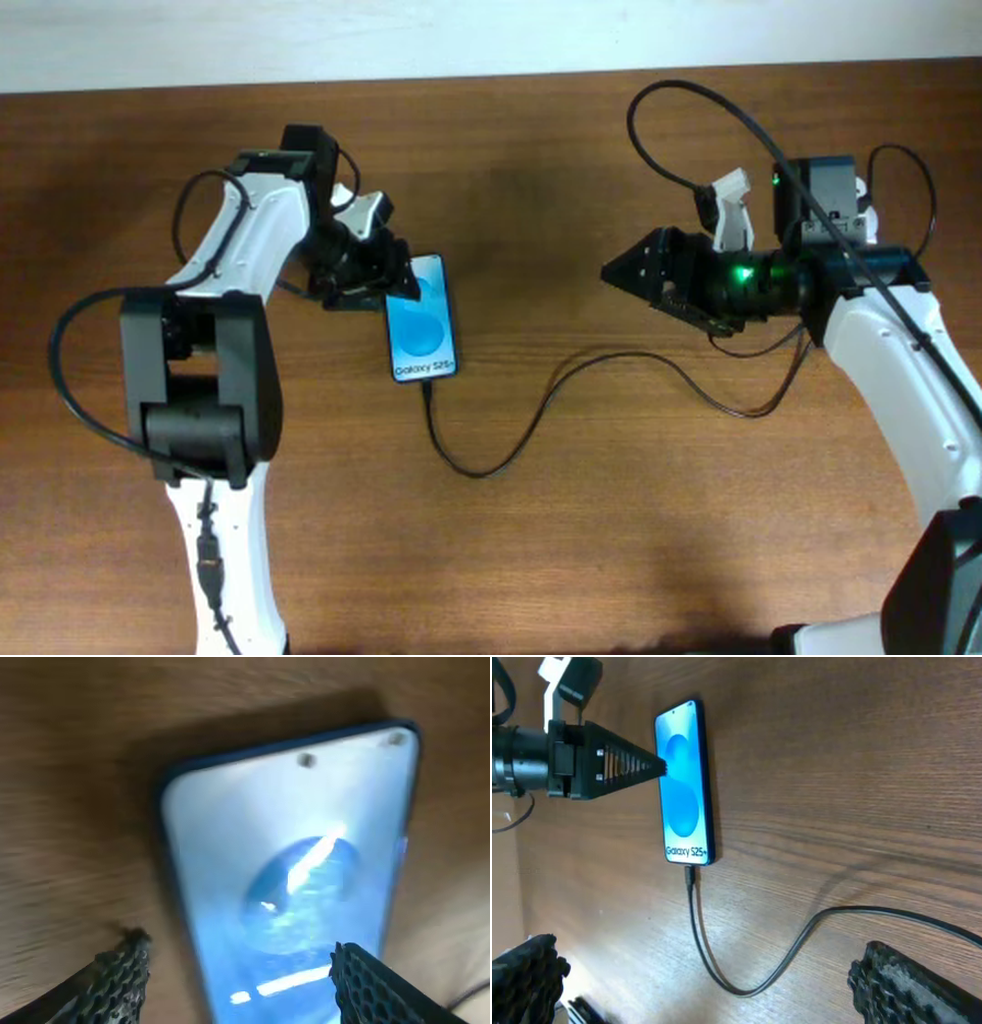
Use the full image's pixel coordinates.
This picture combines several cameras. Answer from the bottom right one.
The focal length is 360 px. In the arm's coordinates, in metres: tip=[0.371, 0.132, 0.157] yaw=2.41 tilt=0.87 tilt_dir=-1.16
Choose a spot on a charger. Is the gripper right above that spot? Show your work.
Charger: pixel (690, 879)
Going straight down, the gripper lands at: (923, 866)
Gap right in the picture ≈ -0.214 m
Gap up in the picture ≈ -0.047 m
Picture right, in the arm's axes = (cos(yaw), sin(yaw)) = (cos(2.41), sin(2.41)) = (-0.744, 0.668)
Picture up, in the arm's axes = (-sin(yaw), cos(yaw)) = (-0.668, -0.744)
Move = gap right × picture right + gap up × picture up = -0.214 × (-0.744, 0.668) + (-0.047) × (-0.668, -0.744) = (0.191, -0.108) m
Goal = tip + move = (0.371, 0.132) + (0.191, -0.108) = (0.562, 0.024) m
Distance to move = √(0.191² + (-0.108)²) = 0.219 m
Lined up (within 0.02 m)? 0.219 ≥ 0.02, so no
